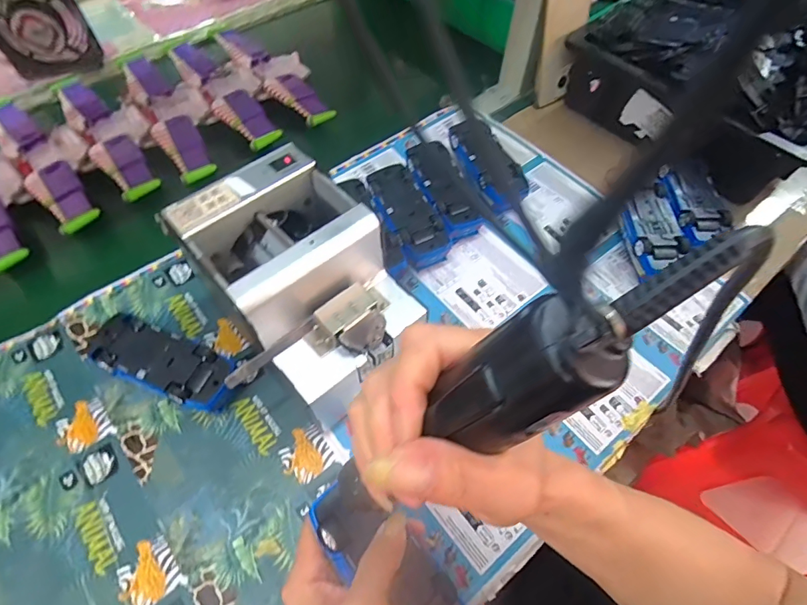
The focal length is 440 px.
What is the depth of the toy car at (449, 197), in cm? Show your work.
Edge pixels: (419, 144), (468, 237)
Actual size ~ 12.2 cm
Size in pixels = sqrt((468 - 419)**2 + (237 - 144)**2) = 105 px
Depth = focal length * actual size / size in pixels = 440 * 12.2 / 105 = 51.1 cm
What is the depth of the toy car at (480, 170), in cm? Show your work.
Edge pixels: (460, 122), (521, 197)
Actual size ~ 11.7 cm
Size in pixels = sqrt((521 - 460)**2 + (197 - 122)**2) = 97 px
Depth = focal length * actual size / size in pixels = 440 * 11.7 / 97 = 53.1 cm
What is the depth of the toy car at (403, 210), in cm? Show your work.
Edge pixels: (379, 169), (438, 263)
Actual size ~ 12.2 cm
Size in pixels = sqrt((438 - 379)**2 + (263 - 169)**2) = 111 px
Depth = focal length * actual size / size in pixels = 440 * 12.2 / 111 = 48.4 cm
